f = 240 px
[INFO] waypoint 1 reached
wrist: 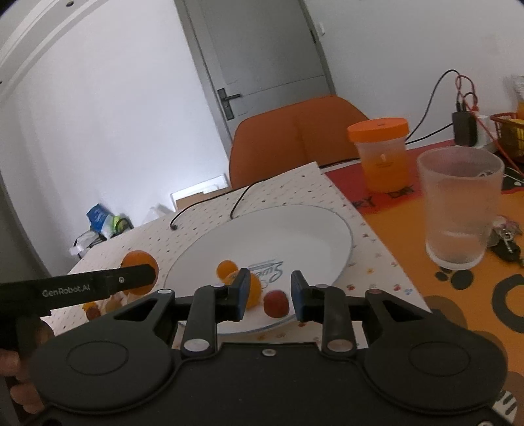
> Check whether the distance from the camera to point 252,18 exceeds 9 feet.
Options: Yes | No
No
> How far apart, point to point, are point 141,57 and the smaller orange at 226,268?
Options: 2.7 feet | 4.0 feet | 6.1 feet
6.1 feet
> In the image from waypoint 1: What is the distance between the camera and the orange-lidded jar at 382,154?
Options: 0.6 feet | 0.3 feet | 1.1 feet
1.1 feet
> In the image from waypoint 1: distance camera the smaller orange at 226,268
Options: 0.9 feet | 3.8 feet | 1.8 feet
0.9 feet
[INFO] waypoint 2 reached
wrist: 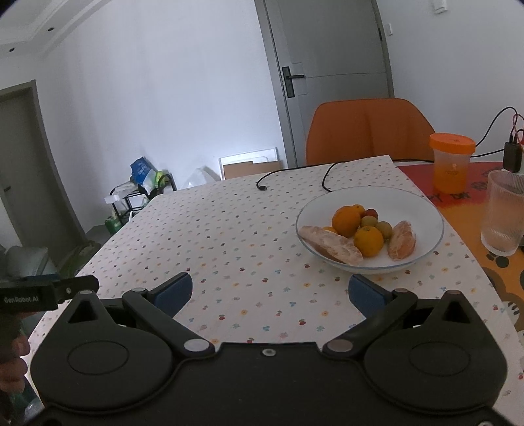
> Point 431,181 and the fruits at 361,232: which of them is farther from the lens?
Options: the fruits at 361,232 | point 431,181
point 431,181
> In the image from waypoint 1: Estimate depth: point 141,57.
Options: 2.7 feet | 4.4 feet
4.4 feet
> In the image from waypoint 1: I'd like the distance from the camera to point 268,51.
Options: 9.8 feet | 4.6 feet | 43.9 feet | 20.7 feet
4.6 feet
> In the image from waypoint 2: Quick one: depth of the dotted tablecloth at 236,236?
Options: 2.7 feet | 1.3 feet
1.3 feet
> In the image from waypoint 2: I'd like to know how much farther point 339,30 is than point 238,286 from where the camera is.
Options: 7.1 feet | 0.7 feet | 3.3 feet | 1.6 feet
3.3 feet
